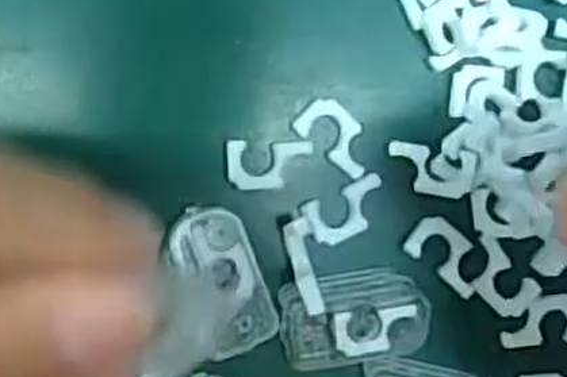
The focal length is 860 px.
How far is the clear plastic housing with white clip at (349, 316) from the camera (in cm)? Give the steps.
Edges: (279, 332), (430, 305)
Real size ≈ 3.8 cm
Size in pixels = √((430 − 279)² + (332 − 305)²) = 153 px
Depth = focal length × real size / size in pixels = 860 × 3.8 / 153 = 21.4 cm
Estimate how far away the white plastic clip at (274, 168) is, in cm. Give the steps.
Edges: (225, 150), (312, 150)
Real size ≈ 2.2 cm
Size in pixels = 312 − 225 = 87 px
Depth = focal length × real size / size in pixels = 860 × 2.2 / 87 = 21.7 cm
